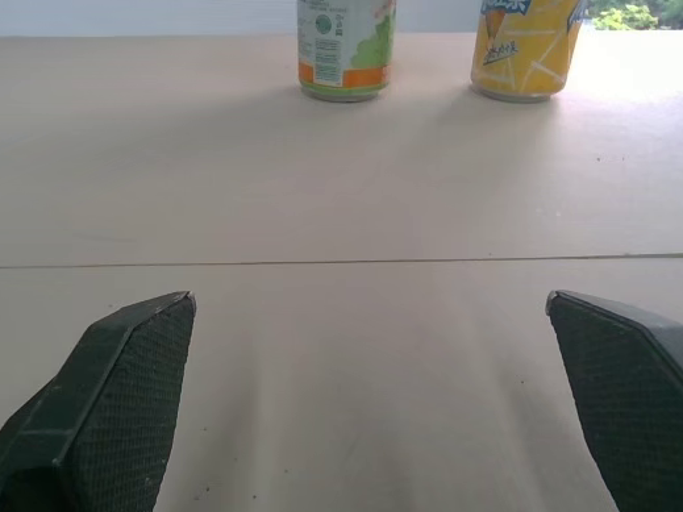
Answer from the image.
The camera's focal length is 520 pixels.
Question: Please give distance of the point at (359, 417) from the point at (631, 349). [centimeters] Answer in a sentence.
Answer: Measured in 3D, the distance from the point at (359, 417) to the point at (631, 349) is 7 cm.

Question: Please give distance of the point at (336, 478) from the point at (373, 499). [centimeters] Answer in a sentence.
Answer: Measured in 3D, the distance from the point at (336, 478) to the point at (373, 499) is 1 cm.

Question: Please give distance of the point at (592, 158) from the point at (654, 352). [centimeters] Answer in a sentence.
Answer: Measured in 3D, the distance from the point at (592, 158) to the point at (654, 352) is 23 cm.

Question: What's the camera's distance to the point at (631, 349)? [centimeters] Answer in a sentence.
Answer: From the lens, the point at (631, 349) is about 8 cm away.

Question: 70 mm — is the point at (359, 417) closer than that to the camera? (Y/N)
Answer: N

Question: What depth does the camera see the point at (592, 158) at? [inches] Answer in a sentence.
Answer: The point at (592, 158) appears at a camera distance of 11 in.

